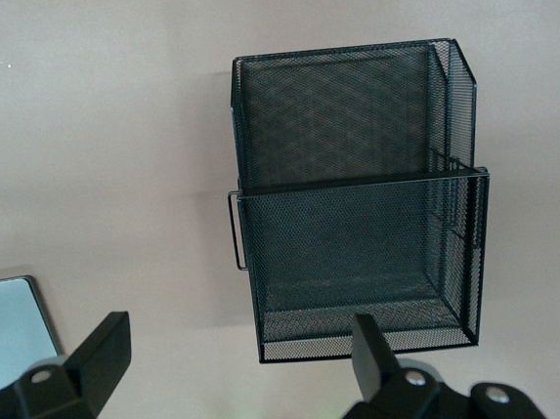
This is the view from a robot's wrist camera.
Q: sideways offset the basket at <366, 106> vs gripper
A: Right 140 millimeters.
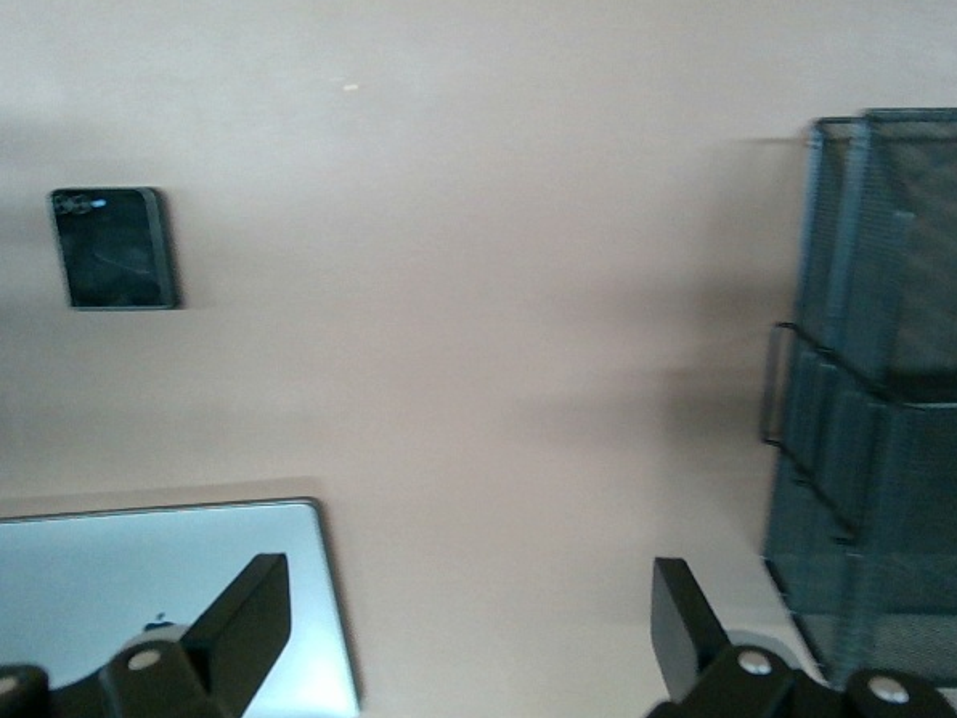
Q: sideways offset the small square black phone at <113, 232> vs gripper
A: Left 267 millimeters.
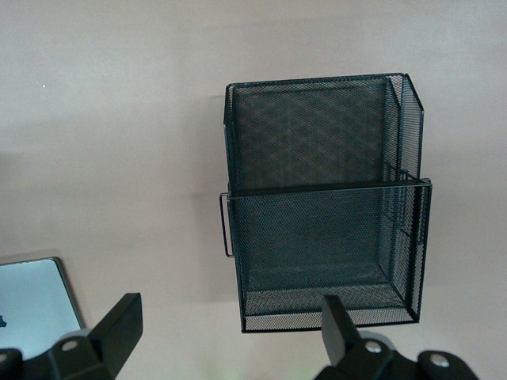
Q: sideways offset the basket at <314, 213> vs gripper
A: Right 115 millimeters.
